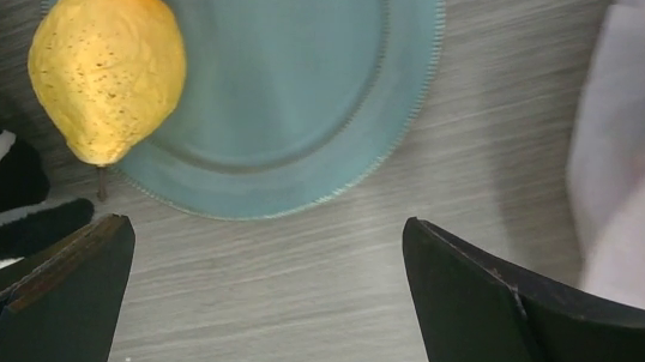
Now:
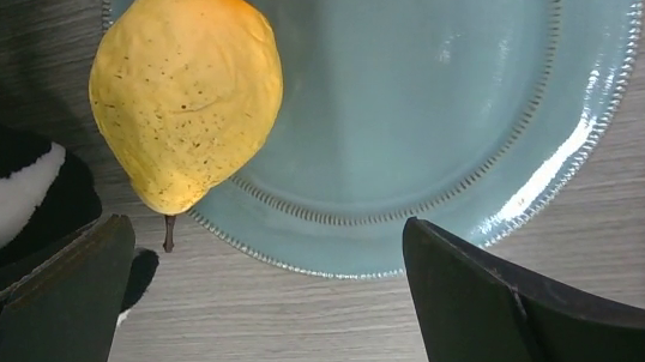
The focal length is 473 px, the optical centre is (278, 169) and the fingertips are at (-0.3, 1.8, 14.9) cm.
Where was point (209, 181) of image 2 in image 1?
[128, 132]
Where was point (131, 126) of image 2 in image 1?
[60, 84]
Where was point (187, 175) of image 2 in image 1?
[108, 124]
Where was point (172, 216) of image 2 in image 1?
[102, 167]
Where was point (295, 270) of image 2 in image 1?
[217, 218]
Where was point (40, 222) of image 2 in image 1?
out of view
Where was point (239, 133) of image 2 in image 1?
[146, 88]
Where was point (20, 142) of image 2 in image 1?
out of view
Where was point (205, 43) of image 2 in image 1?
[113, 17]
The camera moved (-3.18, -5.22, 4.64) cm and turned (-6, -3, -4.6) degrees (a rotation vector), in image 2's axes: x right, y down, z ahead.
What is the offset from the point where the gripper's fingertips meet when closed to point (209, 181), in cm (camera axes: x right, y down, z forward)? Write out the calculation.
Match in image 1: (128, 132)
Lens distortion: small
Without the rotation = (128, 132) rotated by (6, 3, 4.6) degrees = (158, 72)
Disparity in y = 72 - 181 = -109 px
Pixels from centre = 72 - 169 = -97 px
Depth = (focal length * move down - pixels from centre * move ahead) / disparity = (473 * (-5.22) - (-97) * 4.64) / (-109) = (-2469.06 - (-450.08)) / (-109) = -2018.98 / (-109) = 18.5 cm
Right of the camera = (x - centre x) * depth / focal length = (209 - 278) * 18.5 / 473 = -2.7 cm
Down from the camera = (y - centre y) * depth / focal length = (181 - 169) * 18.5 / 473 = 0.5 cm
From the fingertips = (right, down, depth) - fingertips = (-2.7, 0.5, 18.5) - (-0.3, 1.8, 14.9) = (-2.4, -1.3, 3.6) cm
Between the fingers? no
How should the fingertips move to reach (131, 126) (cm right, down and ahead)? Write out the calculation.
Match in image 1: (60, 84)
Lens distortion: small
Without the rotation = (60, 84) rotated by (6, 3, 4.6) degrees = (94, 18)
Disparity in y = 18 - 126 = -108 px
Pixels from centre = 18 - 169 = -151 px
Depth = (focal length * move down - pixels from centre * move ahead) / disparity = (473 * (-5.22) - (-151) * 4.64) / (-108) = (-2469.06 - (-700.64)) / (-108) = -1768.42 / (-108) = 16.4 cm
Right of the camera = (x - centre x) * depth / focal length = (131 - 278) * 16.4 / 473 = -5.1 cm
Down from the camera = (y - centre y) * depth / focal length = (126 - 169) * 16.4 / 473 = -1.5 cm
From the fingertips = (right, down, depth) - fingertips = (-5.1, -1.5, 16.4) - (-0.3, 1.8, 14.9) = (-4.8, -3.3, 1.5) cm
Between the fingers? no
